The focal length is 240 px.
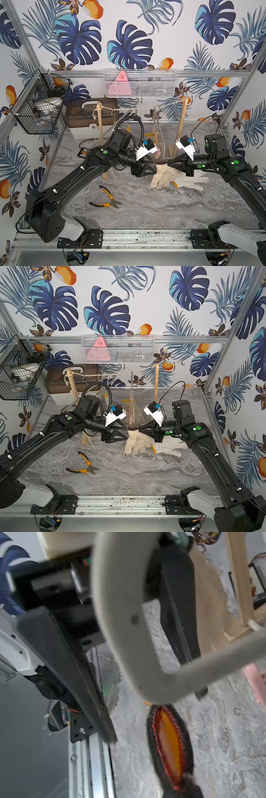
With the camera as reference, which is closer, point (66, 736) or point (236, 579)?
point (236, 579)

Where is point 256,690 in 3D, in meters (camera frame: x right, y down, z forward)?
(0.065, 0.013, 0.116)

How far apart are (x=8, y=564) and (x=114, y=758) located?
21.36 inches

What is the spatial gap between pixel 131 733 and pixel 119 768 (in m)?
0.063

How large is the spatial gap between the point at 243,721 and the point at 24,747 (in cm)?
50.1

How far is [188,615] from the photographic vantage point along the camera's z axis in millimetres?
152

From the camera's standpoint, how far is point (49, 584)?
149 mm

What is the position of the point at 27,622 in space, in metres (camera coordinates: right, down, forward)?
(-0.053, -0.021, 0.141)

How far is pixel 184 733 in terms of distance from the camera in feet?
0.308

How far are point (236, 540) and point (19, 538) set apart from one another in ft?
1.817

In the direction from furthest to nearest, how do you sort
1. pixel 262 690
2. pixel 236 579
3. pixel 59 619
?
1. pixel 236 579
2. pixel 59 619
3. pixel 262 690

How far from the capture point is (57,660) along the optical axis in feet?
0.490

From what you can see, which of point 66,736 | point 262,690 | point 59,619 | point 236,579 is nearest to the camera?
point 262,690

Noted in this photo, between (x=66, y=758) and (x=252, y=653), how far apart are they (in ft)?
1.707

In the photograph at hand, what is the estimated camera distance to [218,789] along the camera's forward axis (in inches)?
13.30

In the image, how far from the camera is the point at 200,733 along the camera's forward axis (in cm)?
40.3

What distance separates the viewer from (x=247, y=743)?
0.349 meters

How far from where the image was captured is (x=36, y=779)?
0.546m

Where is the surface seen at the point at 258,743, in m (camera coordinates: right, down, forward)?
(0.195, 0.114, 0.341)

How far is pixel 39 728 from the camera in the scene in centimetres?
63.5

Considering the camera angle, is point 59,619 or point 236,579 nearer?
point 59,619

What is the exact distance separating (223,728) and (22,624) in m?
0.343

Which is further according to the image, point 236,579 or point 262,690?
point 236,579
